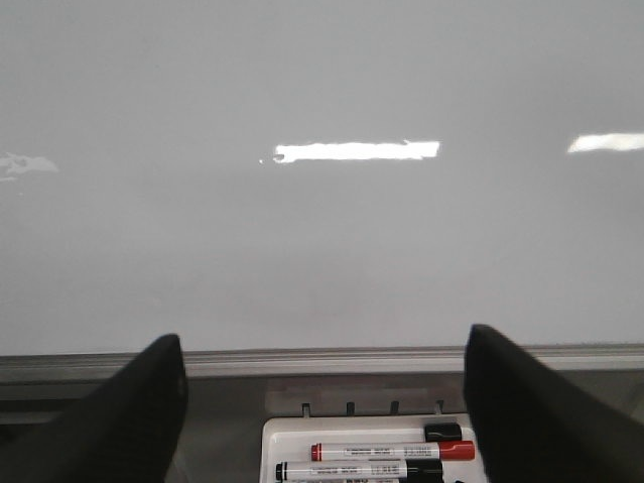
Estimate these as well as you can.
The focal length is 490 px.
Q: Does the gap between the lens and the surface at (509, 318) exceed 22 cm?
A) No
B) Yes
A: B)
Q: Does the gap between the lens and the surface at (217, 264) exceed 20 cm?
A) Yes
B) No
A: A)
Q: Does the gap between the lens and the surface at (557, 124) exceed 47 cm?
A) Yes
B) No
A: B)
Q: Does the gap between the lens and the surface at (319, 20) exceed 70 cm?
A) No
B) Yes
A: A)
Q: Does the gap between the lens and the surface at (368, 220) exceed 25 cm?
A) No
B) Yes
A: B)
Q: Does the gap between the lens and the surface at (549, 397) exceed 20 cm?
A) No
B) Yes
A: A)
